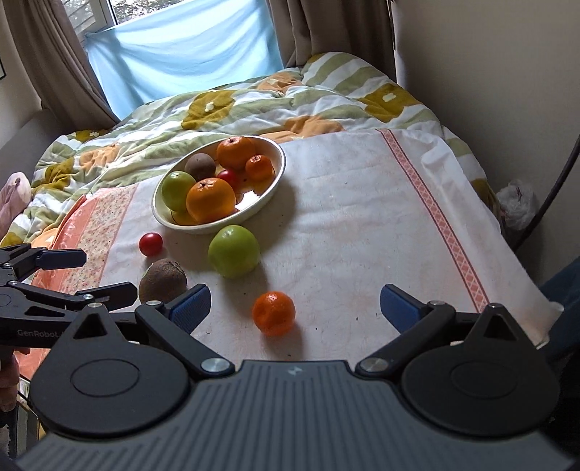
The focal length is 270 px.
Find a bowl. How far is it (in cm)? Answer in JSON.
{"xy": [274, 151], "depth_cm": 38.4}
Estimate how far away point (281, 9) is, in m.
0.987
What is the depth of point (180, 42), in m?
1.227
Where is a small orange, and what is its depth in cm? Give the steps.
Pixel: (272, 311)
Endpoints: (272, 291), (274, 336)
Size in the image = sqrt((274 - 272)^2 + (336 - 291)^2) = 45 px
Physical size ≈ 3.9 cm
Distance from the camera = focal length * physical size / size in the image = 270 * 3.9 / 45 = 23.4 cm
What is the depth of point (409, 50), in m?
1.030
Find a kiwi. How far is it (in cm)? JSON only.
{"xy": [164, 280], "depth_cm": 25.2}
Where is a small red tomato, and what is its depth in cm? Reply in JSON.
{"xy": [152, 242], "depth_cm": 31.7}
